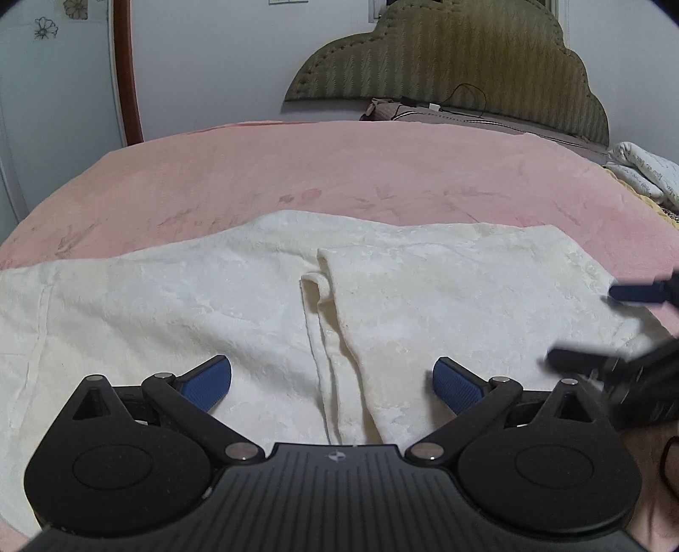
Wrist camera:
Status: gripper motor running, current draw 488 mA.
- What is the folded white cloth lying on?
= The folded white cloth is lying on a pink cover.
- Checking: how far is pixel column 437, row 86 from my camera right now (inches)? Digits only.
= 49.4
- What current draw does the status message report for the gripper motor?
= The gripper motor is drawing 488 mA.
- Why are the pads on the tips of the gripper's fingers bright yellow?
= They aren't yellow; they're dark blue.
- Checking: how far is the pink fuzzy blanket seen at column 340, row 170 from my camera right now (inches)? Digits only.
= 15.8
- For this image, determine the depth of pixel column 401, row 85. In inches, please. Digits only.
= 49.0
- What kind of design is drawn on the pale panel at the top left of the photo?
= Flowers
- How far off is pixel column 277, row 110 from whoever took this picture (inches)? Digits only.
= 50.6
